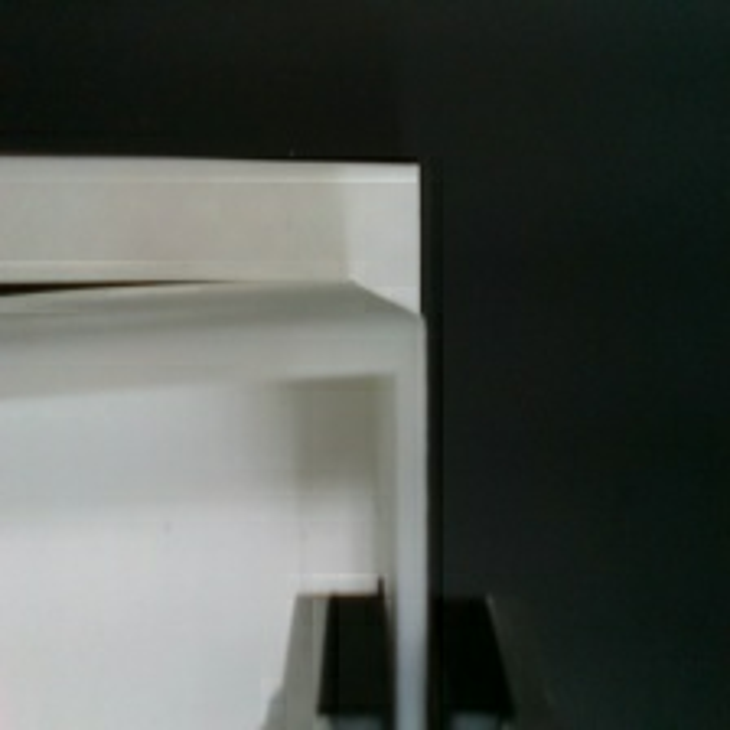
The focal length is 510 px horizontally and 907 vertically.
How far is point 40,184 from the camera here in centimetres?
14.8

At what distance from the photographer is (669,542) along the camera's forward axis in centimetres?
20.7

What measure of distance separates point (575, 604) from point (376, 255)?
0.382 ft

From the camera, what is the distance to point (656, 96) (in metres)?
0.194

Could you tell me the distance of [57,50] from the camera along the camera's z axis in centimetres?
17.2

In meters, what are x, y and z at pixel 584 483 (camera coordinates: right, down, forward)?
(0.084, 0.027, 0.202)

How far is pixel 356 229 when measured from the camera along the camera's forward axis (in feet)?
0.519

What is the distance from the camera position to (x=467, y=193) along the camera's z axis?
7.46 inches

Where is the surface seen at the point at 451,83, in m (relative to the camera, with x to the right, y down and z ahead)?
(0.029, -0.056, 0.187)

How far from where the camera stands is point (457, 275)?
0.191 metres

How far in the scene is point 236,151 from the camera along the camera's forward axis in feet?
0.592

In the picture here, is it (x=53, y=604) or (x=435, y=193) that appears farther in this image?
(x=435, y=193)

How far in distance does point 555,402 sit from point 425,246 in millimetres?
61

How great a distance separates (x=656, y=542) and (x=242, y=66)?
0.618 feet

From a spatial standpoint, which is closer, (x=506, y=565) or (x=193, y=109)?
(x=193, y=109)

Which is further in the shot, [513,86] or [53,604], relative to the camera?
[513,86]

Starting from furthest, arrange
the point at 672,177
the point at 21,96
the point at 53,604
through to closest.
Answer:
the point at 672,177 > the point at 21,96 > the point at 53,604

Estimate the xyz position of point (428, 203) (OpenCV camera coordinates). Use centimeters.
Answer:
(2.1, -3.2, 18.8)

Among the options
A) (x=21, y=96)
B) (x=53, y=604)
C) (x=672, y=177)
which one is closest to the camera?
(x=53, y=604)

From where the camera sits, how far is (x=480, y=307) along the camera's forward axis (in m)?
0.193

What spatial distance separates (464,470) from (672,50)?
0.118m

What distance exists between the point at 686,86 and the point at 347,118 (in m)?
0.129

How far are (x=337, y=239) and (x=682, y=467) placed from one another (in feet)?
0.490
